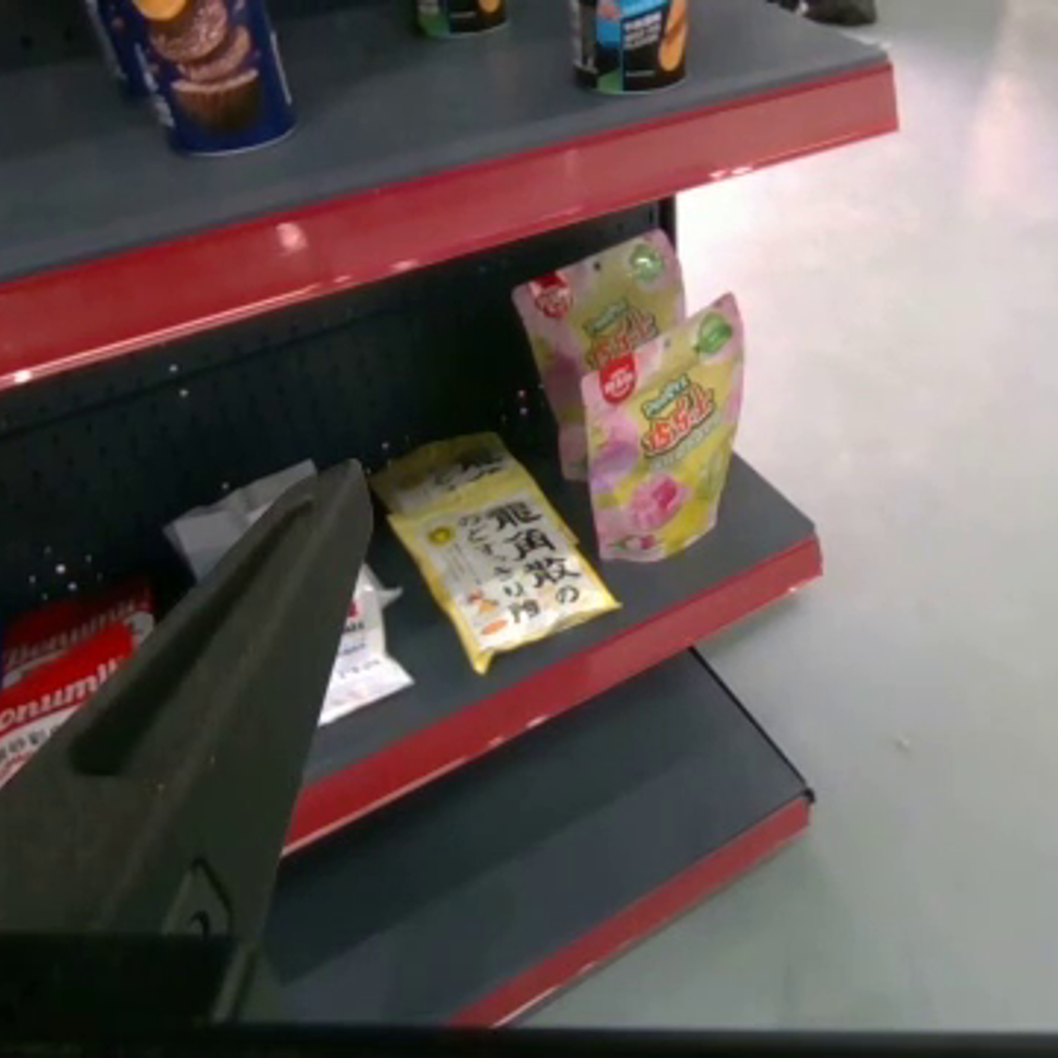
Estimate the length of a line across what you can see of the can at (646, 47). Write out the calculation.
Physical size: about 5.7 cm
Edges: (577, 47), (686, 47)
Size in pixels = 686 - 577 = 109 px
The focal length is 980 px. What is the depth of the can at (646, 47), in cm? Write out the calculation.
Distance from the camera = focal length * physical size / size in pixels = 980 * 5.7 / 109 = 51.2 cm
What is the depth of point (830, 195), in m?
2.39
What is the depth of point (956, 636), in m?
1.42
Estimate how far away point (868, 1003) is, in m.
1.07
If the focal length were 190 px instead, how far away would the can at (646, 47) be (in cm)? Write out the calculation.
Distance from the camera = focal length * physical size / size in pixels = 190 * 5.7 / 109 = 9.9 cm
